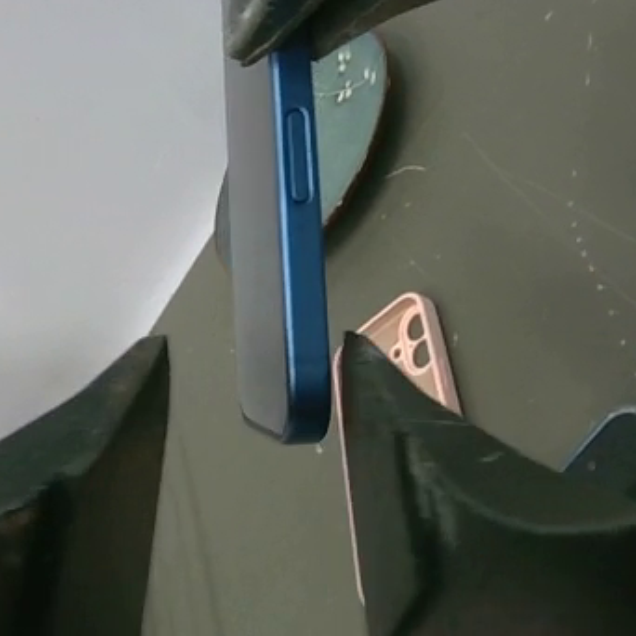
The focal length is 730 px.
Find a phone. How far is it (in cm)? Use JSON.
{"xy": [278, 233], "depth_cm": 13.0}
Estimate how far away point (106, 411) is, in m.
0.100
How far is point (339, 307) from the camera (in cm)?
46.9
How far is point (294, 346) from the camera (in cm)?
12.4
